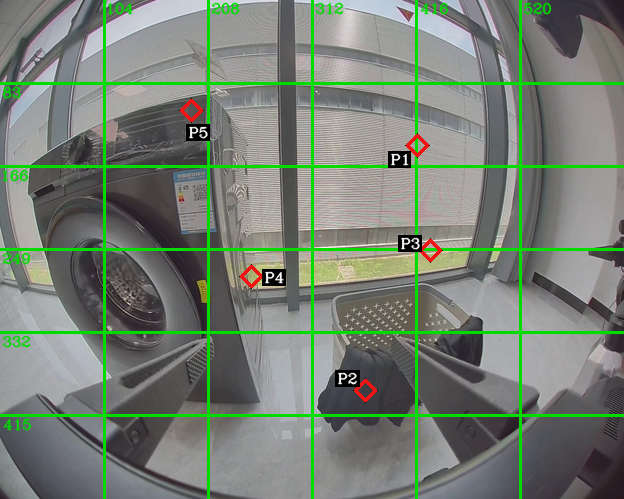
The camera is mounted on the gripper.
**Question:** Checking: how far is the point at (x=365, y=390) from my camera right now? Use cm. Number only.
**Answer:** 33.5

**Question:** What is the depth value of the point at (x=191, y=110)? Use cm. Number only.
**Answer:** 22.4

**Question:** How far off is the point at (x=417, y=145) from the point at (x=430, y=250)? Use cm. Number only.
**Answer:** 71.5

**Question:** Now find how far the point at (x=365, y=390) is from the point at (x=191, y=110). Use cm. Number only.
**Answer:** 60.0

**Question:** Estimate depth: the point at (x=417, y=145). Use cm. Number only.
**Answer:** 95.4

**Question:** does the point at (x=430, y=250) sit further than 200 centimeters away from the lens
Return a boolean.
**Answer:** False

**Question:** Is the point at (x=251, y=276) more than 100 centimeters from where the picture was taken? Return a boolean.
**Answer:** False

